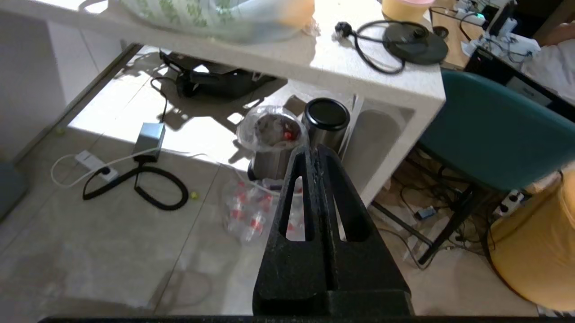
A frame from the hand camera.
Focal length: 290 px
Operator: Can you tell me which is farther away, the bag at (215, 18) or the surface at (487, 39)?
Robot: surface at (487, 39)
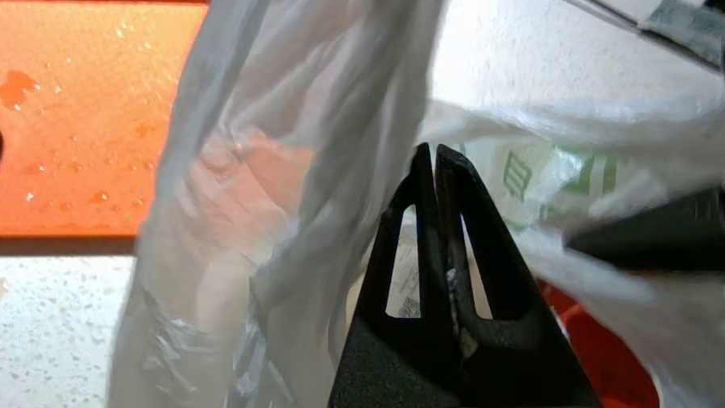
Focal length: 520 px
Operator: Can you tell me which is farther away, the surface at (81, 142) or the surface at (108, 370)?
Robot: surface at (81, 142)
